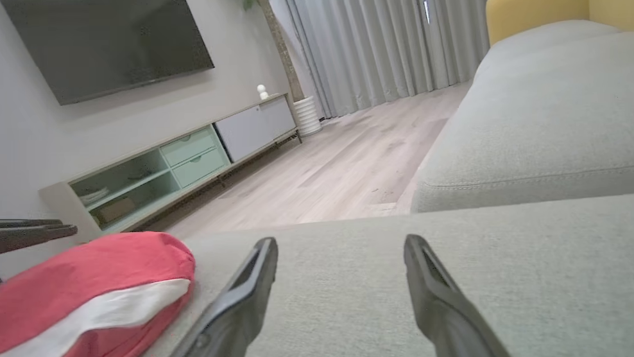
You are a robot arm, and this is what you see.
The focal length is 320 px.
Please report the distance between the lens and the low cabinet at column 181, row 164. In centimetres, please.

216.8 centimetres from the camera.

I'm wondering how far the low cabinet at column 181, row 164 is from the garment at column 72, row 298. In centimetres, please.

I get 203.3 centimetres.

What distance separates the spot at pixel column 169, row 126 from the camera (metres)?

About 2.502 metres.

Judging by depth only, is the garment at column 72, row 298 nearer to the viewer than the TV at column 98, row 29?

Yes

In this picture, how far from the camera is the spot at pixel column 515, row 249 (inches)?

Its depth is about 8.4 inches.

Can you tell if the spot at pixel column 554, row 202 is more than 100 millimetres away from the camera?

Yes

